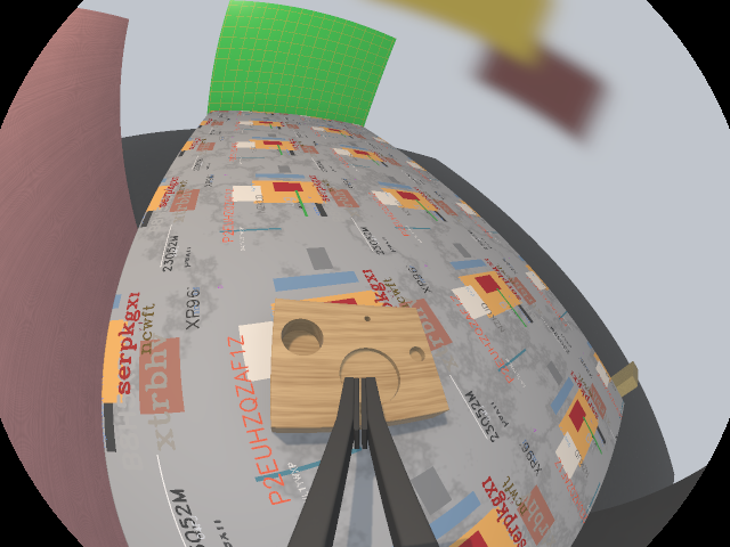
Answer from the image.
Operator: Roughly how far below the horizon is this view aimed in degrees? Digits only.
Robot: 41
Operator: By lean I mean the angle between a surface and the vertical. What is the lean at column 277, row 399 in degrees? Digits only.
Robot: 89
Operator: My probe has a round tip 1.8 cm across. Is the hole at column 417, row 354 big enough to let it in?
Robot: No
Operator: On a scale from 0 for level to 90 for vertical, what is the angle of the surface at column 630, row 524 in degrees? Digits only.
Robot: 90
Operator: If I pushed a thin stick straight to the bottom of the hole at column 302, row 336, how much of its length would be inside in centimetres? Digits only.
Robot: 1.4
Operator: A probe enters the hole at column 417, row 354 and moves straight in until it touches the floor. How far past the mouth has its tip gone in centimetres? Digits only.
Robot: 0.5
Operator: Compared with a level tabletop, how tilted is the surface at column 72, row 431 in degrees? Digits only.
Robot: 90
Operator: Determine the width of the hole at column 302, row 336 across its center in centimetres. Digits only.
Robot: 2.5
